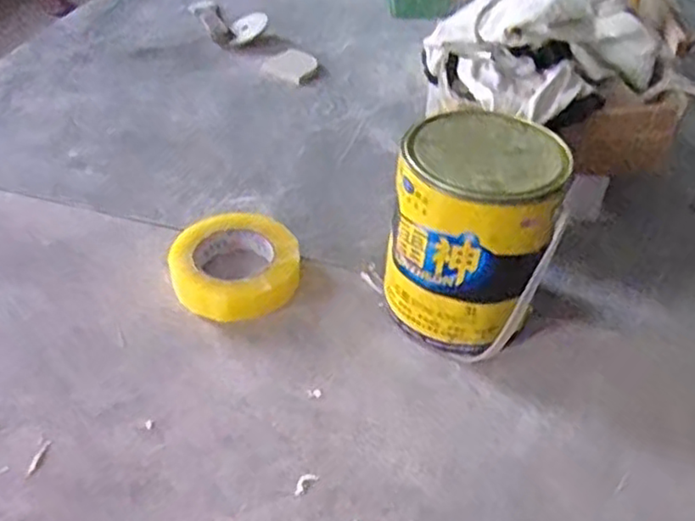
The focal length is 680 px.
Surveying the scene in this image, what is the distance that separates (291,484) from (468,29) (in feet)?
1.622

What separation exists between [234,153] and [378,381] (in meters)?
0.392

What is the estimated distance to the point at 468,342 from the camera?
0.608 m

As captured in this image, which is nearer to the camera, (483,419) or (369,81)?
(483,419)

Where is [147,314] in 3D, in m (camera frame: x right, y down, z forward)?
(-0.192, 0.052, 0.654)

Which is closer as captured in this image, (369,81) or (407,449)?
(407,449)

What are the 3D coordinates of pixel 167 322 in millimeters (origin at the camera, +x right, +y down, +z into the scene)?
(-171, 59, 649)

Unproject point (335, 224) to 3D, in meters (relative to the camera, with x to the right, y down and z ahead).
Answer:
(-0.013, -0.041, 0.771)

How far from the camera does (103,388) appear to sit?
1.928 feet

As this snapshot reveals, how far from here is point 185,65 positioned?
1.018 meters

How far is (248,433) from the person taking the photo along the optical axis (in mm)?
561

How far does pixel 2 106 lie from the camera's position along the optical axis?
0.918 m

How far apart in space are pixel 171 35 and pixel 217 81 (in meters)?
0.153

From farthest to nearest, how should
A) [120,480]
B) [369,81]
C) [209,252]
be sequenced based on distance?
[369,81] → [209,252] → [120,480]

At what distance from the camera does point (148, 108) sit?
91.8 centimetres

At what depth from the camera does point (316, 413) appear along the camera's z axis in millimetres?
574

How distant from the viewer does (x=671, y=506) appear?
0.515 meters

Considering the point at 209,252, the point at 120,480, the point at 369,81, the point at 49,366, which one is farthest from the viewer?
the point at 369,81

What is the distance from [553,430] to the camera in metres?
0.566

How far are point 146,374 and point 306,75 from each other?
1.784 ft

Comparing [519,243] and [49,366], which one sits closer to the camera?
[519,243]

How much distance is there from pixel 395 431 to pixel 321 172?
0.379 m

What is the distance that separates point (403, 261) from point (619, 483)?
24.4 centimetres
